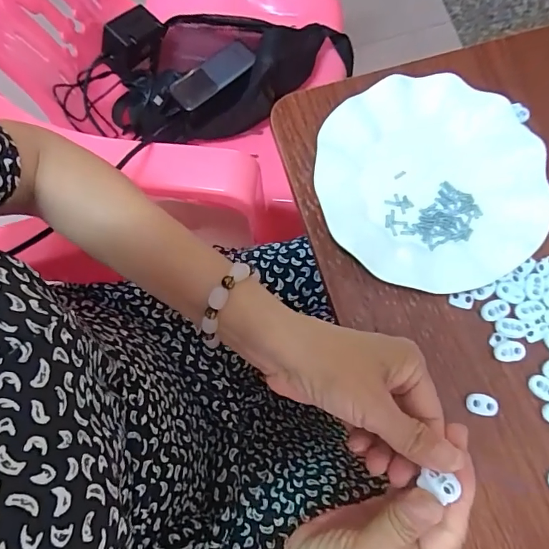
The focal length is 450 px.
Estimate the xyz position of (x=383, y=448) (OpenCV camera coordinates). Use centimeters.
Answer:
(6.6, 10.6, 27.9)

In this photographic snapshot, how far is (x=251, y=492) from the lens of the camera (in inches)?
18.03

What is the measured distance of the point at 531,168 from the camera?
1.243ft

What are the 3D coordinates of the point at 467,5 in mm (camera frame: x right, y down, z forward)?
(473, -665, 1132)

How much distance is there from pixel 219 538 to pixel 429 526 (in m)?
0.220

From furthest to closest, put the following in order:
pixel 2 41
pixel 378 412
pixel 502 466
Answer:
pixel 2 41 > pixel 502 466 > pixel 378 412

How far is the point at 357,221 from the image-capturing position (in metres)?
0.372

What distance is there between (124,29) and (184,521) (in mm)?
649

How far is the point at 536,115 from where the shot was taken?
412 mm

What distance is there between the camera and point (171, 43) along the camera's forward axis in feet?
2.371

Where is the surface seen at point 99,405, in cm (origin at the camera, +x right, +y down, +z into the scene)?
(-10.2, 7.6, 25.6)

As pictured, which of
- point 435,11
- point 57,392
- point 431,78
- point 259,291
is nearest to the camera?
point 57,392

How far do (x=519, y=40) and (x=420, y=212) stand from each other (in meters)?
0.208

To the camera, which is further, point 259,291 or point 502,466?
point 502,466

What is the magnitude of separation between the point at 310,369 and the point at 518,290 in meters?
0.221

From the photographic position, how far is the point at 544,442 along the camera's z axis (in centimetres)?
35.4

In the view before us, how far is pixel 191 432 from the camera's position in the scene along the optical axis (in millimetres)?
417

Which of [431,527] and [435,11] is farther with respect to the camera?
[435,11]

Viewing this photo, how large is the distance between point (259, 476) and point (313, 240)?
0.850ft

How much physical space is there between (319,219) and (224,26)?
42.9cm

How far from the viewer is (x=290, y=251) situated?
491 mm

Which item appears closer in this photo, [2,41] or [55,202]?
[55,202]

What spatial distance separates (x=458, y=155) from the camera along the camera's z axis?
0.398 metres
